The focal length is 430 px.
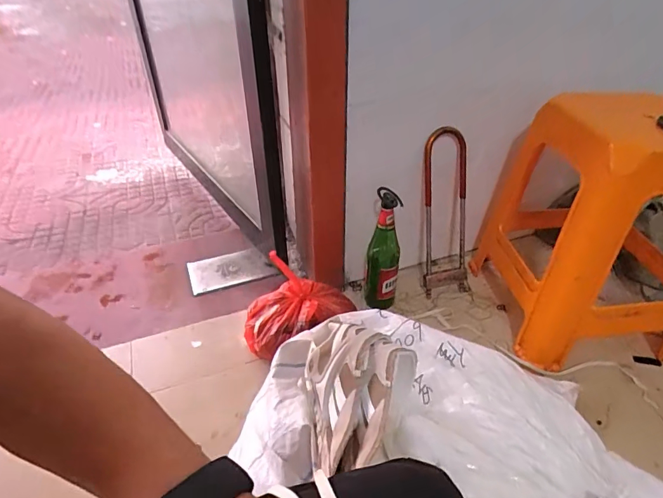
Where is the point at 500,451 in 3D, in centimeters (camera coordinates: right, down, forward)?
(24.6, 29.4, 59.9)

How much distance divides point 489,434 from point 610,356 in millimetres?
431

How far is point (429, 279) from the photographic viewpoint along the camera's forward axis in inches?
38.93

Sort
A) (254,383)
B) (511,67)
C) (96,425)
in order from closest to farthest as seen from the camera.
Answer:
(96,425)
(254,383)
(511,67)

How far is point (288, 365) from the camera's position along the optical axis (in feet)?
2.310

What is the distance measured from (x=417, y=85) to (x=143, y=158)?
1015 mm

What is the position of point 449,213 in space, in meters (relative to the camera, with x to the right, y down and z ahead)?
(0.311, -0.092, 1.096)

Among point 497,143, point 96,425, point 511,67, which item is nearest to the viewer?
point 96,425

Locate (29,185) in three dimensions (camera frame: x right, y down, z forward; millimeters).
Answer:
(-924, -194, 1403)

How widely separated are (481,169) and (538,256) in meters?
0.307

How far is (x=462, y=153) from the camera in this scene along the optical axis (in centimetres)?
96.1

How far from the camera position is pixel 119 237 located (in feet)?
3.841

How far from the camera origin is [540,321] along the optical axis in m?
0.814

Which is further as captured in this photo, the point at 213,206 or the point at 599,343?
the point at 213,206

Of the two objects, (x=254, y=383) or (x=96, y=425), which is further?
(x=254, y=383)

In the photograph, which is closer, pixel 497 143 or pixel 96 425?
pixel 96 425

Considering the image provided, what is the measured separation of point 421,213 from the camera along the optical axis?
43.94 inches

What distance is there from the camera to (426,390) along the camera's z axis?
0.685m

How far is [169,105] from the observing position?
1490 millimetres

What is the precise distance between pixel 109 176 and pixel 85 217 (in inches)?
7.02

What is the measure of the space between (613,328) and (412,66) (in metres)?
0.634

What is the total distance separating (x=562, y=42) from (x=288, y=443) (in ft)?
3.304

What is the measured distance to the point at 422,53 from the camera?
2.201ft
